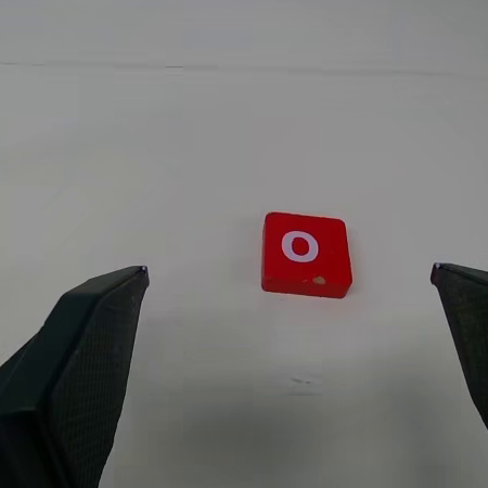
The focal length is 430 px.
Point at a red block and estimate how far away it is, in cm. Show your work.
Location: (307, 261)
Edges: (262, 251), (349, 259)
Apparent size = √((349 - 262)² + (259 - 251)²) = 87 px
Physical size ≈ 3.4 cm
Depth = focal length × physical size / apparent size = 430 × 3.4 / 87 = 16.8 cm
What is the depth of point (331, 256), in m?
0.169
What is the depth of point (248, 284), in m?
0.168
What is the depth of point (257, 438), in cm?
12.2
